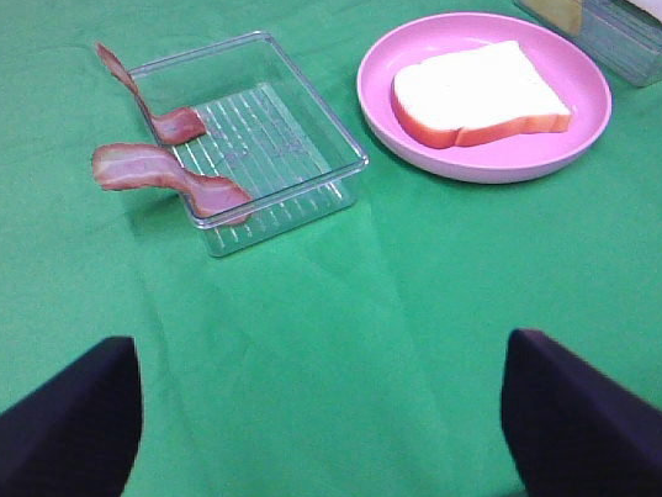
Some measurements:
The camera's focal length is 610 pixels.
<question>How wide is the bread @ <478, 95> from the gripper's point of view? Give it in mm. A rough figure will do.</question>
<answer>Approximately 131 mm</answer>
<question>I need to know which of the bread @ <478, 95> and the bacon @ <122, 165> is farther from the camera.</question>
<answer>The bread</answer>
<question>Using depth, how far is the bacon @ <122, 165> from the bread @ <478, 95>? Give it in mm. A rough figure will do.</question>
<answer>Approximately 294 mm</answer>
